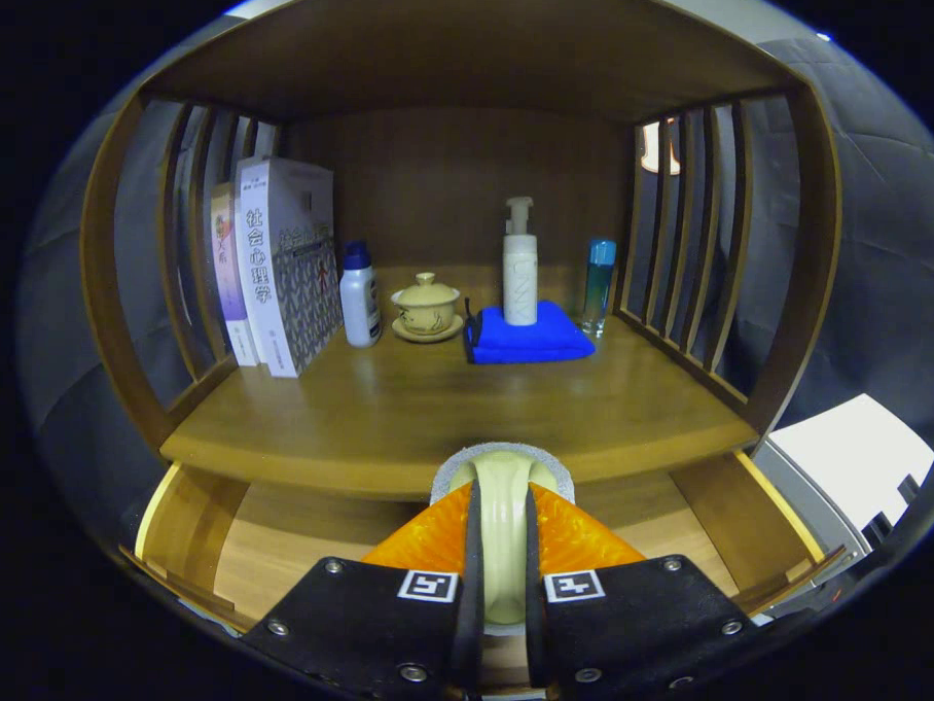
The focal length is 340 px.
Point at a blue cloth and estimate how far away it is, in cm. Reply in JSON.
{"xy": [545, 342], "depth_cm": 36.1}
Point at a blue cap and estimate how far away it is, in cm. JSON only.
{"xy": [600, 246], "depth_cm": 37.9}
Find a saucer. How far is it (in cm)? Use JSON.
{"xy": [458, 321], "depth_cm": 41.3}
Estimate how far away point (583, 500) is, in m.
0.29
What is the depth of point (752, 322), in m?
0.89
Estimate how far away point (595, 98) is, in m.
0.30
